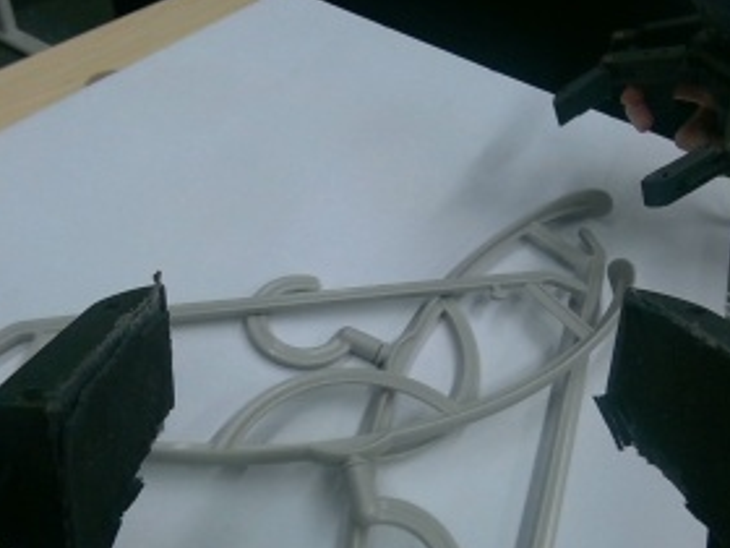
(1) depth of the point at (587, 95)
Report lengths in millimetres.
Solution: It's 391 mm away.
(2) depth of the point at (277, 293)
Report lengths in millimetres.
Solution: It's 341 mm away.
(3) depth of the point at (142, 429)
Report lengths in millimetres.
Solution: It's 84 mm away.
(4) depth of the point at (538, 426)
Report lengths in millimetres.
Solution: It's 316 mm away.
